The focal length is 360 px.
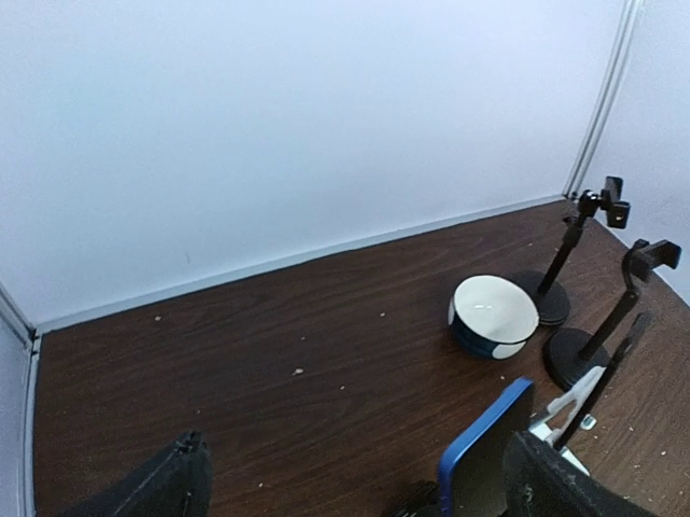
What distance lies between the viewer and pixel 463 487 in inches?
5.64

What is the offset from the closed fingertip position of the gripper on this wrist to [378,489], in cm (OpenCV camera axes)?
(2.3, 16.5, 22.3)

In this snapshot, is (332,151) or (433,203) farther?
(433,203)

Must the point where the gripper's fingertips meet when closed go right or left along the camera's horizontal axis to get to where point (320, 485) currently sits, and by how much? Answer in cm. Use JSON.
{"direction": "left", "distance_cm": 3.4}

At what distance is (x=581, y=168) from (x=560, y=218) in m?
0.188

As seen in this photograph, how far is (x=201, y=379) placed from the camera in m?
0.390

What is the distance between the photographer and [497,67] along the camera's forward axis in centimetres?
50.1

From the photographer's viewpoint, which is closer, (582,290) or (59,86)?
(59,86)

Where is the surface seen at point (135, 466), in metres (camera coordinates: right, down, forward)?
(-0.234, 0.210, 0.299)

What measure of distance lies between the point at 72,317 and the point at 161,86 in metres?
0.360

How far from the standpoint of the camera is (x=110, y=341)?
40.9cm

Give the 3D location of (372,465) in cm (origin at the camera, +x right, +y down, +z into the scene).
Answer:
(1.9, 20.0, 33.4)

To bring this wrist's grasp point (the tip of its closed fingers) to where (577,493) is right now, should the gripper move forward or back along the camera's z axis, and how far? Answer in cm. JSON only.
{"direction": "back", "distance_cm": 3.7}

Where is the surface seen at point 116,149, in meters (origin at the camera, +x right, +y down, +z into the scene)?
(-0.280, -0.143, 0.350)

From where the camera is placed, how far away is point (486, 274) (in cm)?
55.7

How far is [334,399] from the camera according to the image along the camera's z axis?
1.274 feet

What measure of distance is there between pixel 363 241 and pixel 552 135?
0.478m

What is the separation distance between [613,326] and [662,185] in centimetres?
49.3

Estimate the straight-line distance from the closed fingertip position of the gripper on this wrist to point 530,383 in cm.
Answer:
11.2

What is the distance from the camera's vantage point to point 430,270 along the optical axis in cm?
55.3

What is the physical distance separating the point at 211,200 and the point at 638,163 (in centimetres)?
87.1

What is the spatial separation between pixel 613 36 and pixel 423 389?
83.3 cm

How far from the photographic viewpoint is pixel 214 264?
1.703 ft

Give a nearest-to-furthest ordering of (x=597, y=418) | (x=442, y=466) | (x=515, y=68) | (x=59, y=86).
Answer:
1. (x=442, y=466)
2. (x=59, y=86)
3. (x=597, y=418)
4. (x=515, y=68)

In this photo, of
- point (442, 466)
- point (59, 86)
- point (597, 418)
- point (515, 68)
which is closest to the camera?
point (442, 466)

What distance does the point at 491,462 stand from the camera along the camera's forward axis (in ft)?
0.512

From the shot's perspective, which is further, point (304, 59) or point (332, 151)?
point (332, 151)
